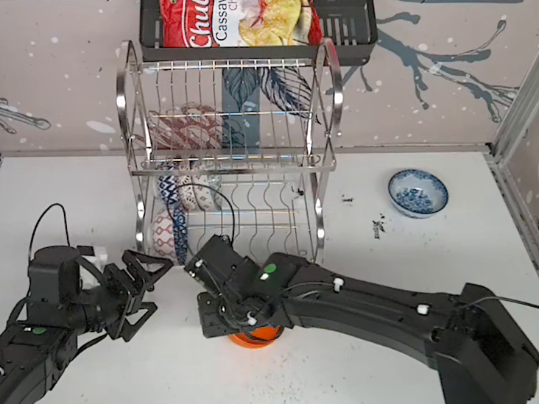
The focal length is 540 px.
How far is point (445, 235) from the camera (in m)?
1.102
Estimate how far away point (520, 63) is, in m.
1.118
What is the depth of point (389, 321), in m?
0.532
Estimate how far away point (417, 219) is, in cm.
108.8
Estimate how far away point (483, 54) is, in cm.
111.1
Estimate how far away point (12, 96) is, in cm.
118.6
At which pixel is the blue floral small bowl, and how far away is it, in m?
(414, 192), 1.146 m
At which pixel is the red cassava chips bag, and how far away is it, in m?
(235, 4), 0.903 m
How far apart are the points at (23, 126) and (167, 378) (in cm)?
68.8
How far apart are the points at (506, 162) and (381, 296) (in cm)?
91.8
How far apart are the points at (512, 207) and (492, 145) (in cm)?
18.4
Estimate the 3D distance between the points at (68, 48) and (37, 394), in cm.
74.3
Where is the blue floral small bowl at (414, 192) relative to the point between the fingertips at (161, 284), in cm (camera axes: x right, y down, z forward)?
51.0, -14.9, 29.6
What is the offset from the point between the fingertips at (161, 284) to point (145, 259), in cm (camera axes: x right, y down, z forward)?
-1.9, -4.6, -5.2
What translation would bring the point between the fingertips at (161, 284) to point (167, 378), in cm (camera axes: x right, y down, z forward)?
0.4, 16.7, 5.2
